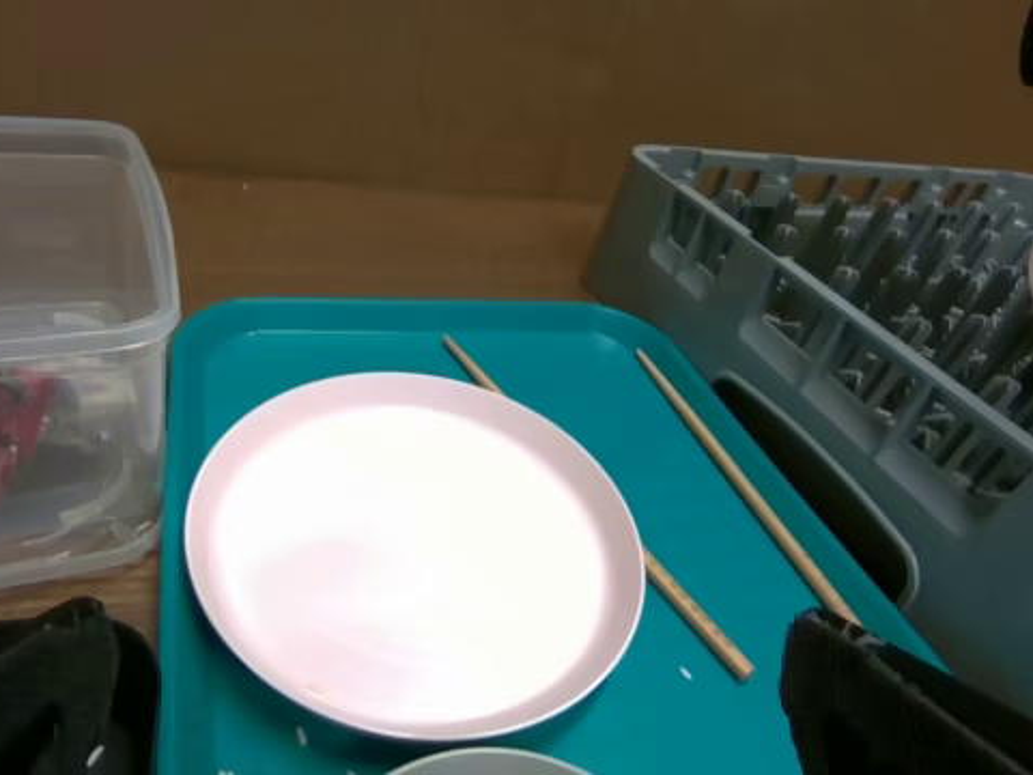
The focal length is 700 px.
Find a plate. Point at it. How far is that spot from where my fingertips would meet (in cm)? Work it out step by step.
Where the fingertips would meet: pixel (443, 637), depth: about 9.5 cm
Plate: pixel (418, 569), depth: about 28.6 cm
Ahead = object depth - fingertip depth = 28.6 - 9.5 = 19.1 cm
Right of the fingertips: about -1.2 cm
Down from the fingertips: about 4.0 cm
Straight-line distance = sqrt(ahead^2 + right^2 + down^2) = sqrt(19.1^2 + (-1.2)^2 + 4.0^2) = 19.6 cm
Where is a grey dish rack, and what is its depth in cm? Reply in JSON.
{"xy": [1012, 440], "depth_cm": 27.6}
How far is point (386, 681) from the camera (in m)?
0.245
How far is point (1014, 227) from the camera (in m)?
0.634
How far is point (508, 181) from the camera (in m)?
0.630
